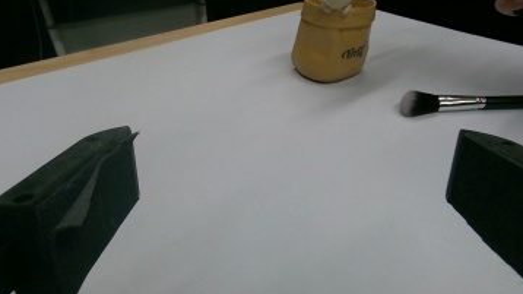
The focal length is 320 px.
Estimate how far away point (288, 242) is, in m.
0.18
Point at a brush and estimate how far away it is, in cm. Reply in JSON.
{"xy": [420, 103], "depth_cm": 28.7}
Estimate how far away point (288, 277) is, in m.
0.17
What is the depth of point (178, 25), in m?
1.77
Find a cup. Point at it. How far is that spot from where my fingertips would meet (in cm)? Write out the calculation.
Where the fingertips would meet: pixel (287, 144), depth ≈ 11.4 cm
Cup: pixel (332, 41), depth ≈ 31.5 cm
Forward = object depth - fingertip depth = 31.5 - 11.4 = 20.1 cm
Right of the fingertips ≈ 6.2 cm
Down from the fingertips ≈ -8.9 cm
Straight-line distance = √(forward² + right² + down²) = √(20.1² + 6.2² + (-8.9)²) = 22.8 cm
